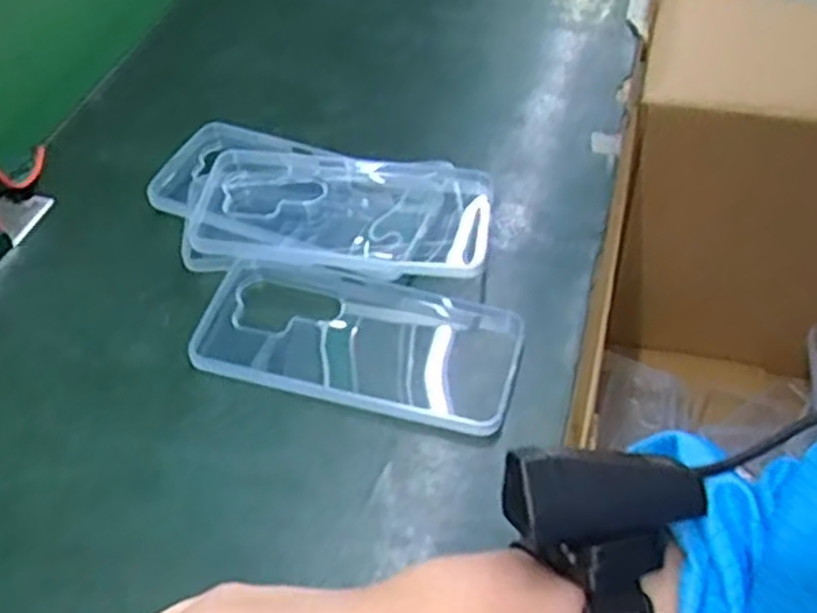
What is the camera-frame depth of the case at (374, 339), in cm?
46.9
